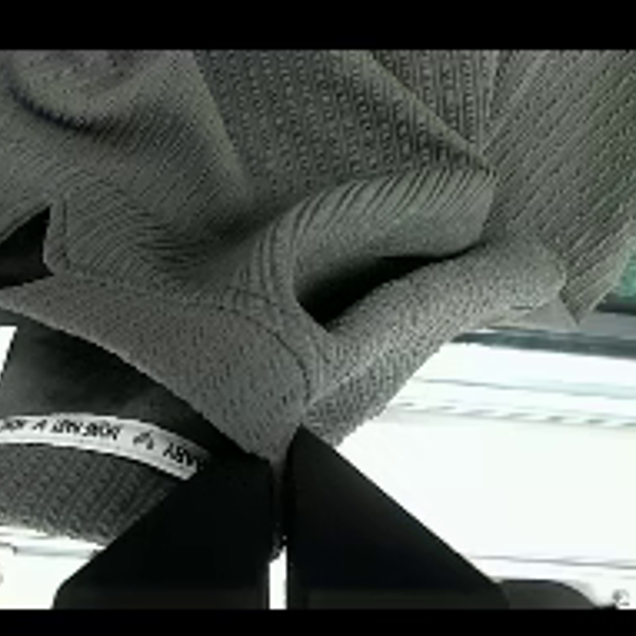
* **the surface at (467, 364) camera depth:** 36.3cm
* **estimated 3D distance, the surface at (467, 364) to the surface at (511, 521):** 9.6cm
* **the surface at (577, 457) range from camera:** 38.7cm
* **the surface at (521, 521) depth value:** 39.8cm
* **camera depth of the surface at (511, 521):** 39.8cm
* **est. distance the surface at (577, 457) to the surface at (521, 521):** 4.5cm
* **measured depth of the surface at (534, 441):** 38.2cm
